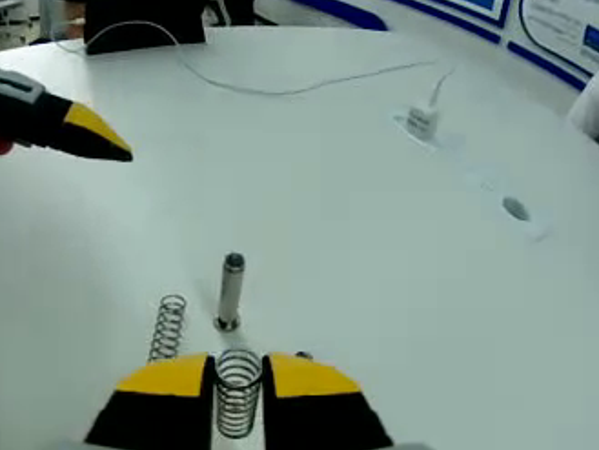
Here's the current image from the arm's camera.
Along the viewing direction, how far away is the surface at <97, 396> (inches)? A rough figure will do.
Approx. 7in
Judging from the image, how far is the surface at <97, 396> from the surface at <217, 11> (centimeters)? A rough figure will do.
Approx. 240cm
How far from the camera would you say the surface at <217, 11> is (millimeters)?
Approx. 2075mm
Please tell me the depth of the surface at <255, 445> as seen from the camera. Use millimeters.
Approx. 180mm
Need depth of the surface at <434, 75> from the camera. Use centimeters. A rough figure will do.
Approx. 75cm
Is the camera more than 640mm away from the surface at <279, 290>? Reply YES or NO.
NO
